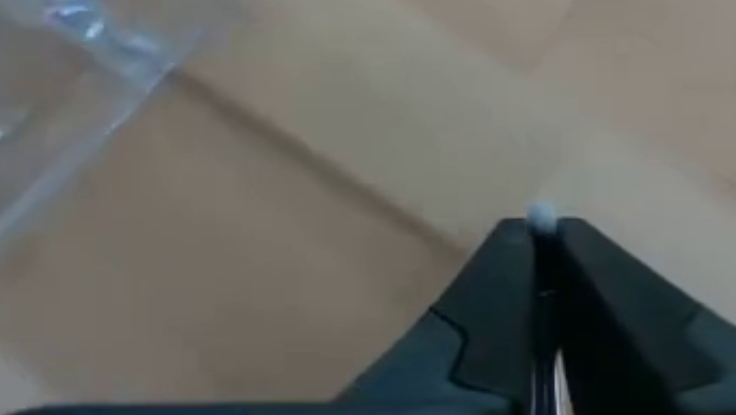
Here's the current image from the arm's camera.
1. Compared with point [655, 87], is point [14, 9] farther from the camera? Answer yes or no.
Yes.
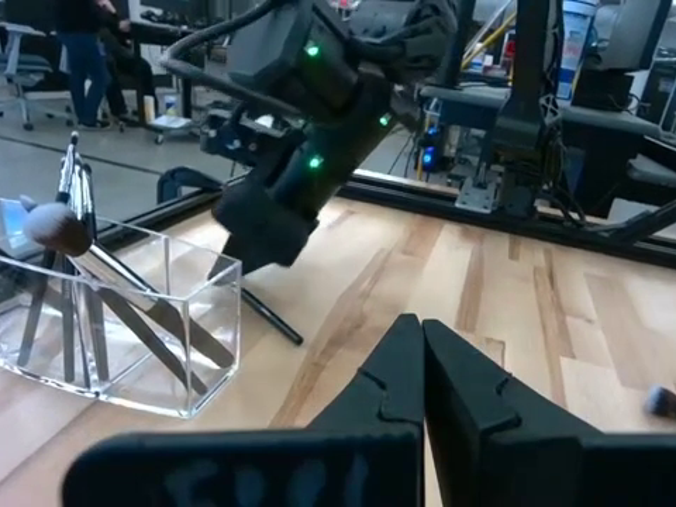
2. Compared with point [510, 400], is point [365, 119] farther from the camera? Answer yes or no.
Yes.
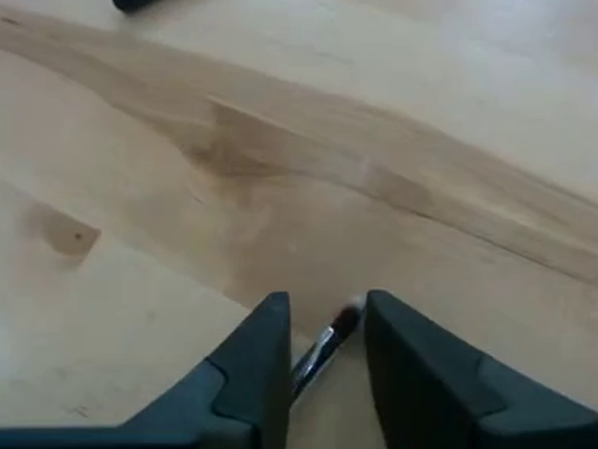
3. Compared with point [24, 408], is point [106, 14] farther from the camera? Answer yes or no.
Yes.
